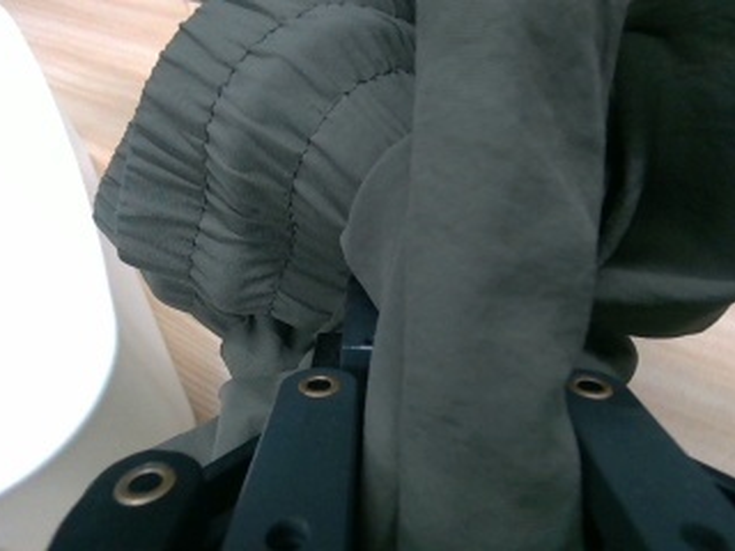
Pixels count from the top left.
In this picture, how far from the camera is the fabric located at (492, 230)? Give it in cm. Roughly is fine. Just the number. 6
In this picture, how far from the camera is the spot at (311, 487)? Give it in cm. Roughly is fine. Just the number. 6
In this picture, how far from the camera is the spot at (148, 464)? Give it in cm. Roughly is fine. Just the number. 6
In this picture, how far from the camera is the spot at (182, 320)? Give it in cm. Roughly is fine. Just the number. 26
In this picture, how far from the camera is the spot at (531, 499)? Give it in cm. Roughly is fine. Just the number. 6
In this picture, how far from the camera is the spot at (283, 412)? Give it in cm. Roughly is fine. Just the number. 7
